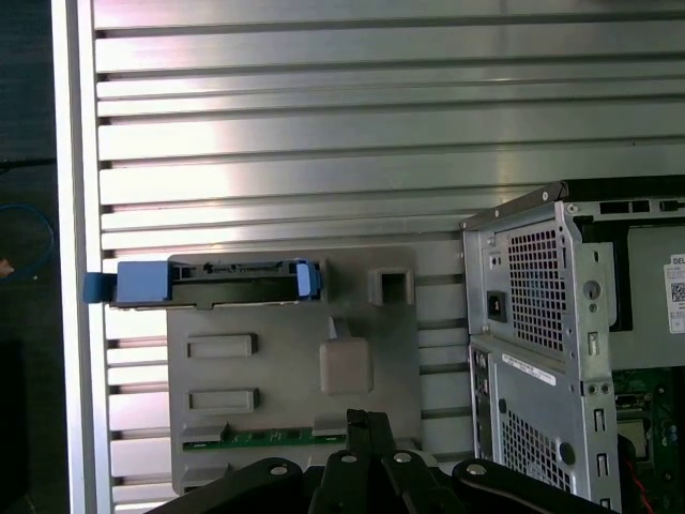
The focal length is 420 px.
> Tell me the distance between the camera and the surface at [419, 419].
The distance from the camera to the surface at [419, 419] is 370 mm.
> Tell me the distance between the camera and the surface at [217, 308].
The distance from the camera to the surface at [217, 308] is 365 mm.
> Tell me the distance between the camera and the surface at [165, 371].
The distance from the camera to the surface at [165, 371] is 368 mm.
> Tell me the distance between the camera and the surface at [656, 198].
The distance from the camera to the surface at [656, 198] is 218 mm.
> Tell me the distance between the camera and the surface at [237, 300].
The distance from the camera to the surface at [237, 300] is 220 mm.
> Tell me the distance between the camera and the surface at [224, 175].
The distance from the camera to the surface at [224, 175] is 377 mm.
